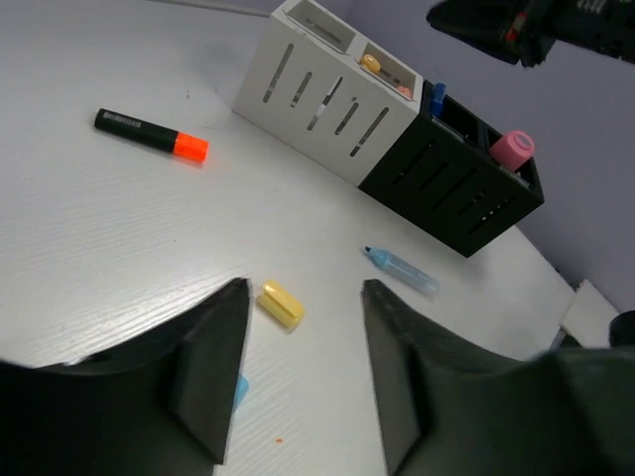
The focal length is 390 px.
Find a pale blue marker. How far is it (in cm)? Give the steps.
Position in the image: (384, 260)
Endpoints: (365, 248), (437, 292)
Size in pixels = sqrt((437 - 365)^2 + (292 - 248)^2) = 84 px
Actual size: about 10.1 cm
Distance from the camera = focal length * actual size / size in pixels = 390 * 10.1 / 84 = 46.9 cm
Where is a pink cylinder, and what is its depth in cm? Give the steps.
Position in the image: (514, 148)
Endpoints: (502, 138), (525, 161)
Size in pixels = sqrt((525 - 502)^2 + (161 - 138)^2) = 33 px
Actual size: about 4.0 cm
Distance from the camera = focal length * actual size / size in pixels = 390 * 4.0 / 33 = 47.3 cm
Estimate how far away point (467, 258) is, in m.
0.553
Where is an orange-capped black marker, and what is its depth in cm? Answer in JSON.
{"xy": [166, 139], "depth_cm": 37.9}
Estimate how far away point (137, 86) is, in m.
0.423
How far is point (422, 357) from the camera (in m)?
0.073
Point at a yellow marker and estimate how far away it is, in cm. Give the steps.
Position in the image: (285, 307)
Endpoints: (263, 288), (300, 321)
Size in pixels = sqrt((300 - 263)^2 + (321 - 288)^2) = 50 px
Actual size: about 4.3 cm
Distance from the camera = focal length * actual size / size in pixels = 390 * 4.3 / 50 = 33.5 cm
